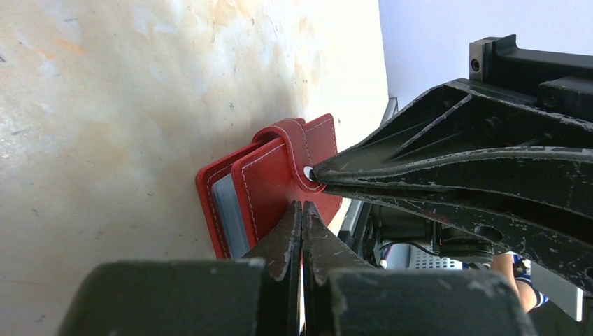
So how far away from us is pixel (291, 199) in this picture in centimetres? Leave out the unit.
14.3

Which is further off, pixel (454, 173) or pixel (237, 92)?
pixel (237, 92)

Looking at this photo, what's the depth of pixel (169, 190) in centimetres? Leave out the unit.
10.8

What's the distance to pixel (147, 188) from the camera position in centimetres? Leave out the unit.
9.9

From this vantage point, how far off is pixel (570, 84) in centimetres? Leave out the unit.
10.0

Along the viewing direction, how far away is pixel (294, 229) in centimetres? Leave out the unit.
10.4

